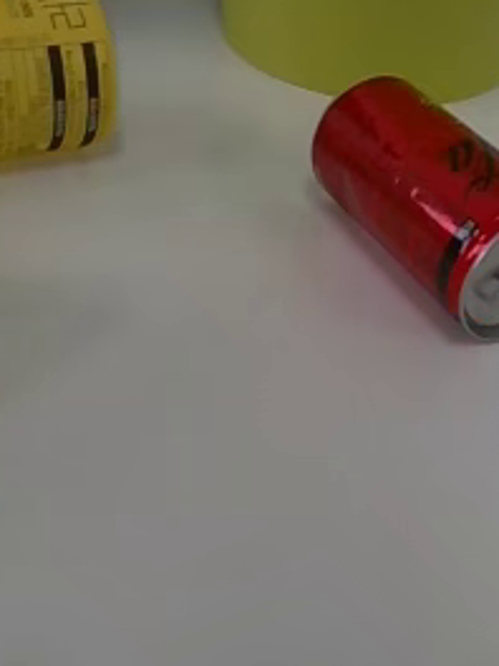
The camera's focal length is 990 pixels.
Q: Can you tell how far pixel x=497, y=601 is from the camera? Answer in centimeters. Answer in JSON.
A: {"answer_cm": 25.4}
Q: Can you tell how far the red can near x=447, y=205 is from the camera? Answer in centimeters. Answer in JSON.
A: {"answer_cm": 32.3}
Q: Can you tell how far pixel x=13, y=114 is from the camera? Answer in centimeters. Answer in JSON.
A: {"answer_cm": 37.1}
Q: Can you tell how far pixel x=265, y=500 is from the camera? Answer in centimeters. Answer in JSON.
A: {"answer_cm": 27.5}
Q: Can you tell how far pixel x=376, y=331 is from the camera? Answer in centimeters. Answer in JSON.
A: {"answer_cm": 33.9}
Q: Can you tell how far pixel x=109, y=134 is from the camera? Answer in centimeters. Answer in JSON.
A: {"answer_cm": 42.9}
